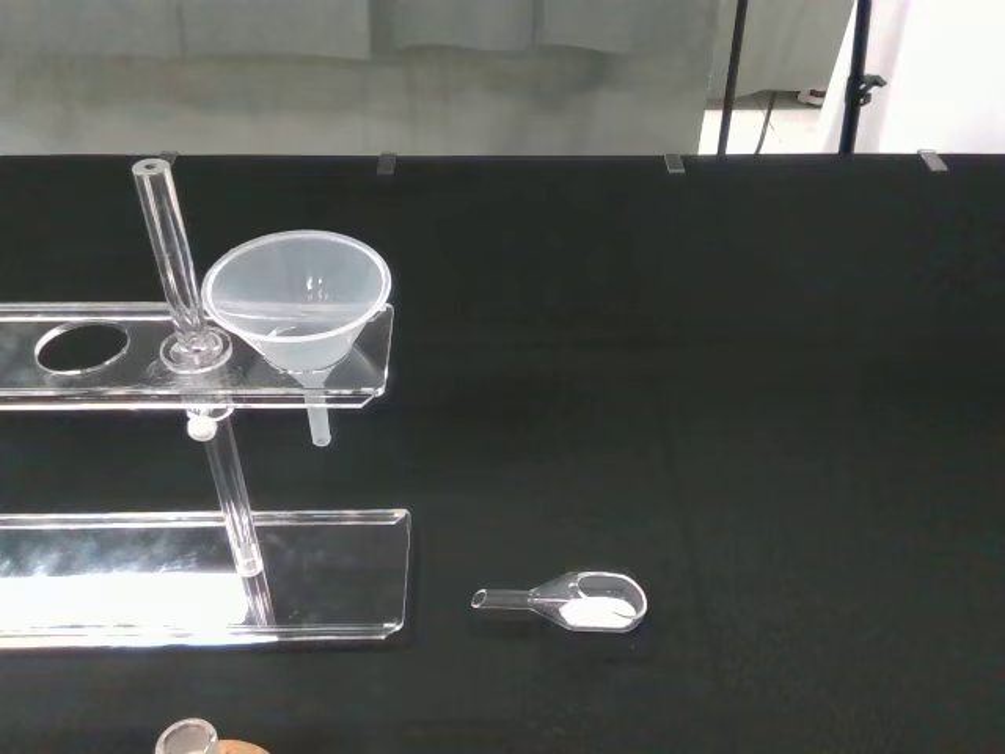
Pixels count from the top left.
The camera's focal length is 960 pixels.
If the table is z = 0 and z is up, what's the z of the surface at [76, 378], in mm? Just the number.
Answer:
185
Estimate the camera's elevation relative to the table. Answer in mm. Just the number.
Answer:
497
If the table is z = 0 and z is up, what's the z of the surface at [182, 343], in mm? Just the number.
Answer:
191
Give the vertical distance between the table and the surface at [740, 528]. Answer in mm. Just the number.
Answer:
0
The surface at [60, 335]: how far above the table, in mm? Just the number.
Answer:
183
